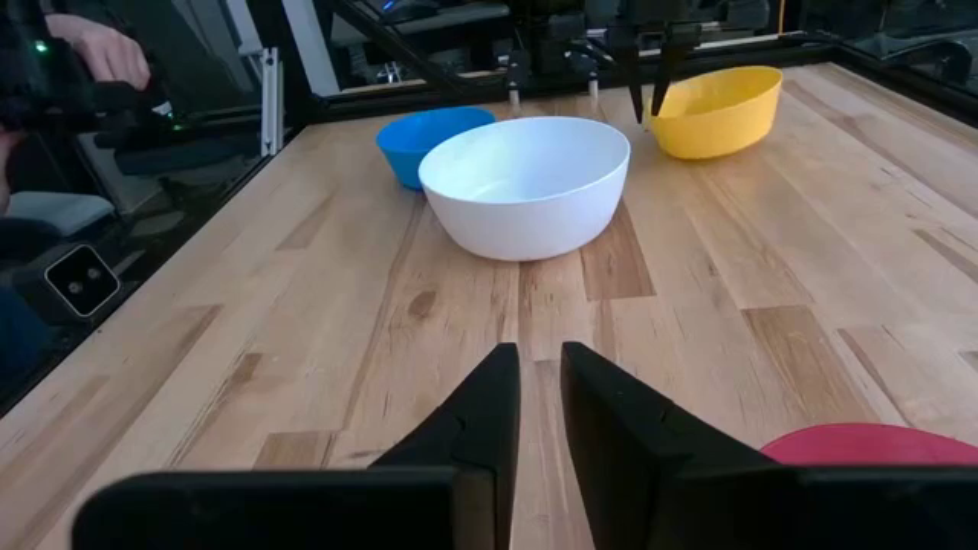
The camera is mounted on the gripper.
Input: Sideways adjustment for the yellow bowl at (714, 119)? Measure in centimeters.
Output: Close to 17.4 centimeters right.
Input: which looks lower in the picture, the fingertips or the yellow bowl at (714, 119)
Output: In the picture, the fingertips appear lower than the yellow bowl at (714, 119).
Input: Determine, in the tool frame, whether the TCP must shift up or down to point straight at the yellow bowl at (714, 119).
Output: Shift up.
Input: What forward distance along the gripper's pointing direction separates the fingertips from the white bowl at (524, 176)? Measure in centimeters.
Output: Approx. 34.4 centimeters.
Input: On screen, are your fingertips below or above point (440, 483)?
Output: The fingertips appear above point (440, 483) in the picture.
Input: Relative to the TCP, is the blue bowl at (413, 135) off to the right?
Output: No
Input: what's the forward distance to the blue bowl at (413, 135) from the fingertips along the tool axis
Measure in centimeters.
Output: Something like 42.3 centimeters.
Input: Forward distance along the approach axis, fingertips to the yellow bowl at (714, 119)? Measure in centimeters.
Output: I'd say 33.8 centimeters.
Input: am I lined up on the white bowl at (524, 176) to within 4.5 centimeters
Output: Yes
